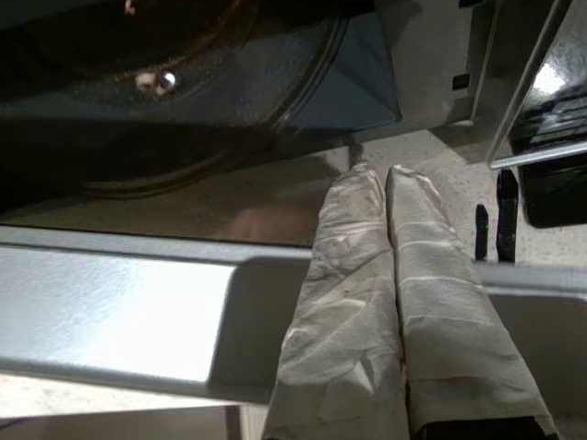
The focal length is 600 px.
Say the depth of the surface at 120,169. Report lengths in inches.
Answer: Its depth is about 17.0in.
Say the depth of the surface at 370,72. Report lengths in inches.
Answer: Its depth is about 14.6in.
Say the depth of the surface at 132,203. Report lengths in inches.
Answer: Its depth is about 17.3in.
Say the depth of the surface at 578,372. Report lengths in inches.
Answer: Its depth is about 4.8in.
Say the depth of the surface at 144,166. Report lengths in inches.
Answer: Its depth is about 16.9in.
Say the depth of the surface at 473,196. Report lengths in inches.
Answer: Its depth is about 15.6in.
